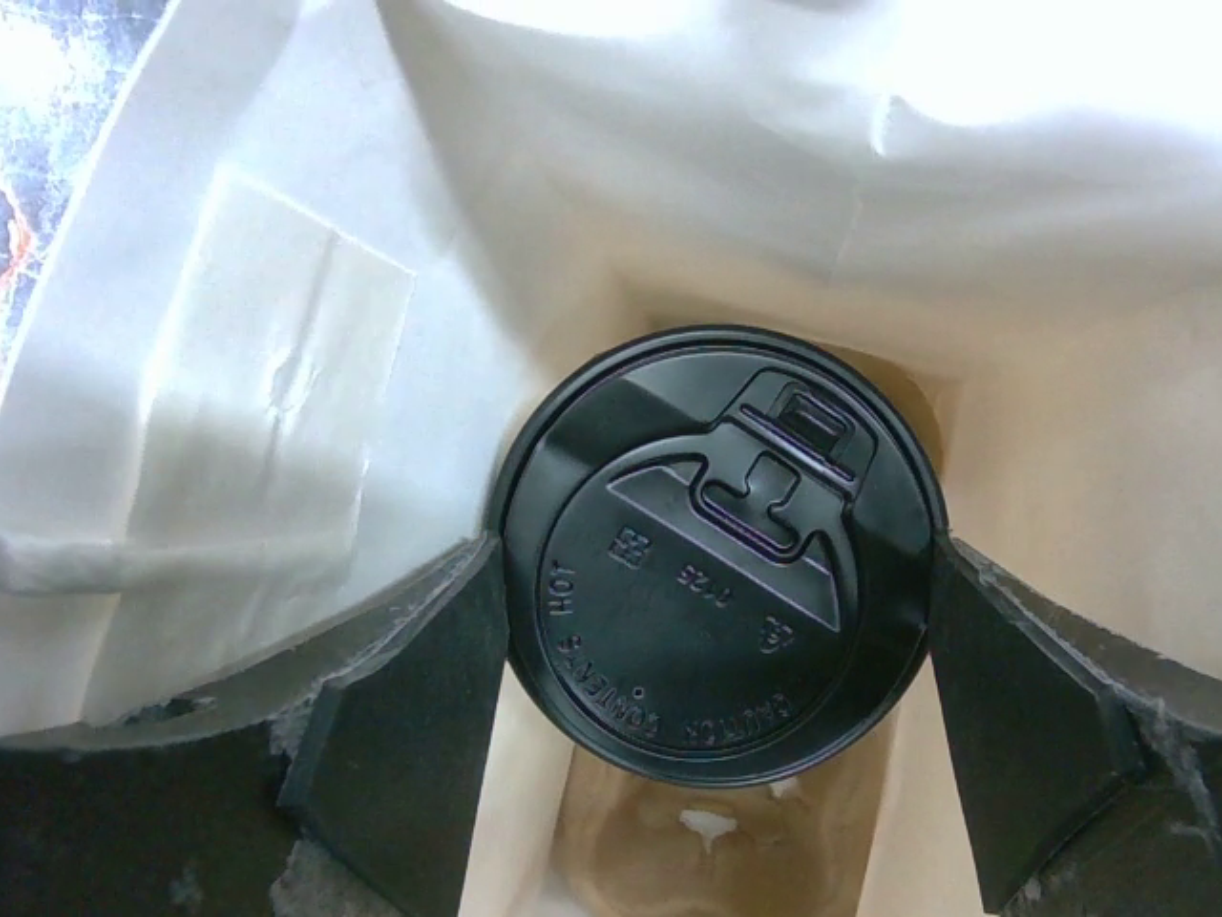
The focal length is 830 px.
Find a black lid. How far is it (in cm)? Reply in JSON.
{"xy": [718, 516], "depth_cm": 14.8}
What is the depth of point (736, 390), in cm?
14.6
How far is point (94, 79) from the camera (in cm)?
20.4
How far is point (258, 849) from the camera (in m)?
0.067
